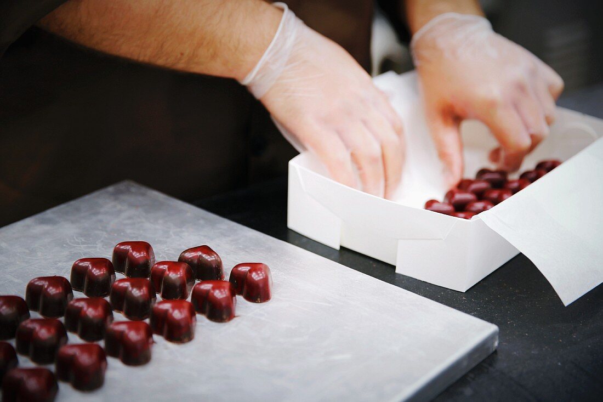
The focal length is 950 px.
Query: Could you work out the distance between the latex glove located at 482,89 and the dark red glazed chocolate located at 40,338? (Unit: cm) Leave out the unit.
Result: 39.6
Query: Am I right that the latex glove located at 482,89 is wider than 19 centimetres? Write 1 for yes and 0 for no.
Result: 0
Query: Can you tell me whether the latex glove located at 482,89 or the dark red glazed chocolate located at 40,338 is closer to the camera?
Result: dark red glazed chocolate
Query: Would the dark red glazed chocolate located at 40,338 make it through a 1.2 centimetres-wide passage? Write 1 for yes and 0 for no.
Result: 0
